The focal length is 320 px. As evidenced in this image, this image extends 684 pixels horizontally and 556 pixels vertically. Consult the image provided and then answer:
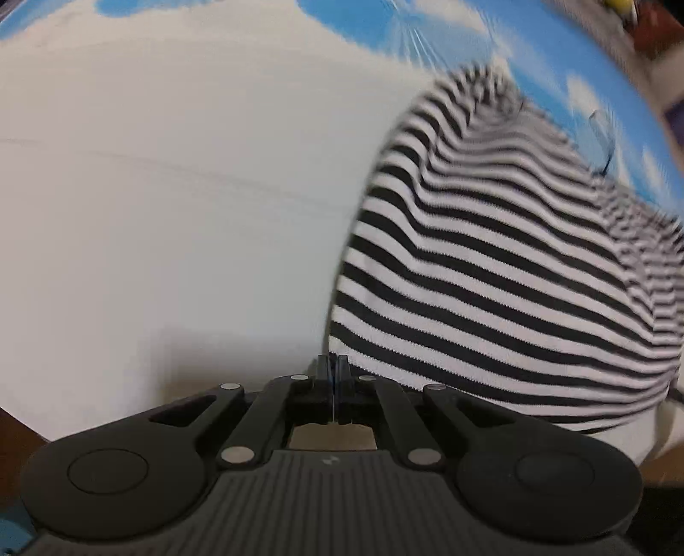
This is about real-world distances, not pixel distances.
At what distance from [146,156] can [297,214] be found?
12.3cm

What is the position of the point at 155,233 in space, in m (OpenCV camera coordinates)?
(-0.115, -0.033, 0.181)

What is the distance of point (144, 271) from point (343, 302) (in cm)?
12.7

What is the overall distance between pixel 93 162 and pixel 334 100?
0.20 m

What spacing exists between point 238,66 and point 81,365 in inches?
10.39

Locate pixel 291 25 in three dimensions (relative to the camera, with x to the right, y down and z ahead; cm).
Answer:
(-4.4, -26.9, 24.7)

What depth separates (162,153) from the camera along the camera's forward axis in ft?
0.63

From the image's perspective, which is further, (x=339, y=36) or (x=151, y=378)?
(x=339, y=36)

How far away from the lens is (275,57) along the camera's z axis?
232 mm

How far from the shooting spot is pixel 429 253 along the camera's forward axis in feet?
0.64

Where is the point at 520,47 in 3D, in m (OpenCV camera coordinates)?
(0.326, -0.414, 0.366)

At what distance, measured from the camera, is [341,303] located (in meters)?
0.19

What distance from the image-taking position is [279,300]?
19.2 cm

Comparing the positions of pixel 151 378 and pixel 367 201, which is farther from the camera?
pixel 367 201

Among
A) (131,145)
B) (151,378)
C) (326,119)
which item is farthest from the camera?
(326,119)

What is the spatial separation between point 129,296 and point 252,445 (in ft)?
0.51

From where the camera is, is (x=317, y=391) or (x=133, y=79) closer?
(x=317, y=391)

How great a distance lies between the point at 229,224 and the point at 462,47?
0.38 metres

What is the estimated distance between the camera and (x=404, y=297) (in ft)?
0.63

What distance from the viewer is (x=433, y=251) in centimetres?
19.7

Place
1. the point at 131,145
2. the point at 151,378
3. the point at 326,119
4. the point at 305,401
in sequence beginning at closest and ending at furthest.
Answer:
1. the point at 305,401
2. the point at 151,378
3. the point at 131,145
4. the point at 326,119

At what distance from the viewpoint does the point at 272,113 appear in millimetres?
218

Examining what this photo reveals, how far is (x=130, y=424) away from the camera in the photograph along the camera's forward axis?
6.1 centimetres
